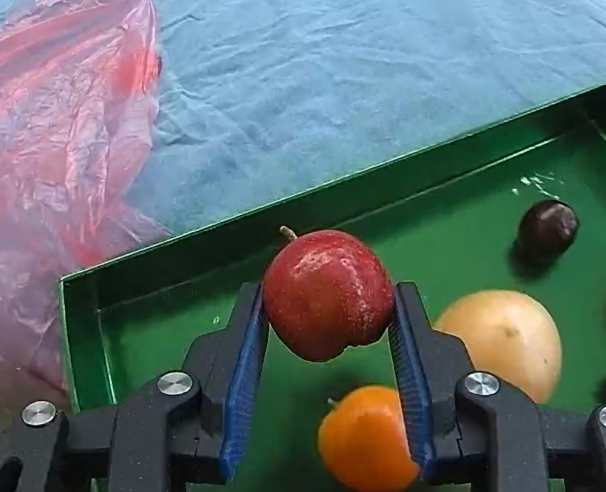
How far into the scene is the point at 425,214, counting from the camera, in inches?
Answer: 8.3in
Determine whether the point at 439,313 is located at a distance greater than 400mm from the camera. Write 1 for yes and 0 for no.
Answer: 0
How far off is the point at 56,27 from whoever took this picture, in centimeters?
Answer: 32.3cm
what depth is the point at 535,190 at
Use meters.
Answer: 0.211m
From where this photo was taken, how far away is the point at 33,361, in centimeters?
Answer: 18.8cm
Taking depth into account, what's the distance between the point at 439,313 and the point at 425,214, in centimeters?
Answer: 5.0cm
